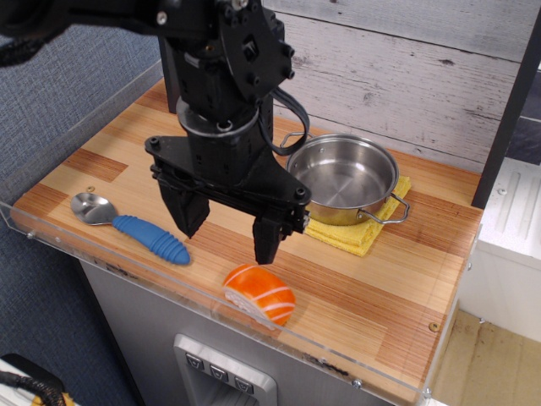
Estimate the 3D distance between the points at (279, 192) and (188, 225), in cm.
8.2
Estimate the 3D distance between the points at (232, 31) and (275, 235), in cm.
12.3
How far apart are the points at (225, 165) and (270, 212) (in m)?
0.04
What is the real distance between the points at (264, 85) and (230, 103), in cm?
1.8
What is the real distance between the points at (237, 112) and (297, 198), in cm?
5.7
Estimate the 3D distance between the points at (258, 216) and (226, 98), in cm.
7.9
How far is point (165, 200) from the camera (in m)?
0.31
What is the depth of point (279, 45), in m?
0.23
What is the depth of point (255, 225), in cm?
28.6
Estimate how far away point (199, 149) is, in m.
0.26
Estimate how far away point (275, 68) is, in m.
0.23
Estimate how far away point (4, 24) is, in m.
0.14
